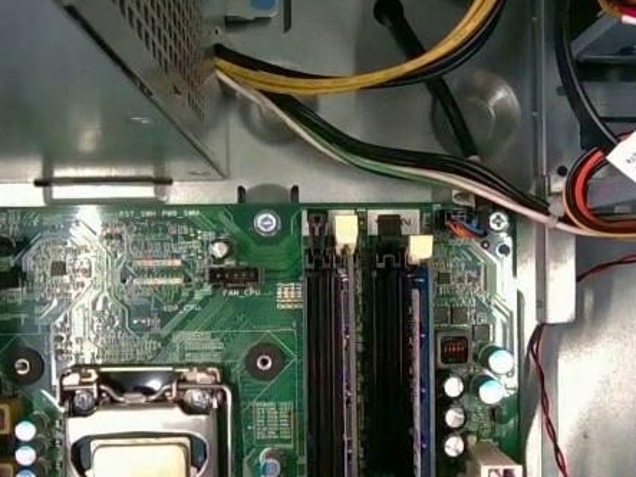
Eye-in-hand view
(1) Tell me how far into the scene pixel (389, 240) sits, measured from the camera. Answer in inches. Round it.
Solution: around 6 in
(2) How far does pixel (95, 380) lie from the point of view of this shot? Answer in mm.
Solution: around 171 mm
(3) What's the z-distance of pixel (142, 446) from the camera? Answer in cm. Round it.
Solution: around 17 cm
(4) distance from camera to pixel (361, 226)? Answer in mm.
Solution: around 172 mm
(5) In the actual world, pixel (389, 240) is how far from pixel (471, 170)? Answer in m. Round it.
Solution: around 0.04 m
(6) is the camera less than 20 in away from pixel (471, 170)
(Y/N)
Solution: Y
